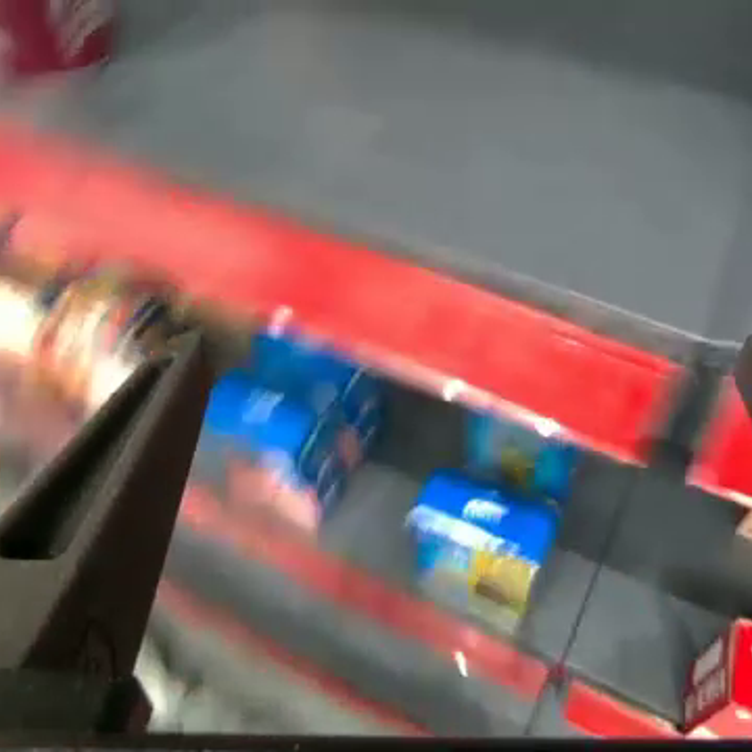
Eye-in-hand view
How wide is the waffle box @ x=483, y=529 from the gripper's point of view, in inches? Close to 3.7 inches.
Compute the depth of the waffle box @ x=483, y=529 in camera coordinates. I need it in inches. That's 17.9 inches.
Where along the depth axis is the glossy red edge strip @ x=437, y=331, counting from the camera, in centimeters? 24.5 centimeters.
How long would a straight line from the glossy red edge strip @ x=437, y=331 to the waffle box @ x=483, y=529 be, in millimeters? approx 243 millimeters
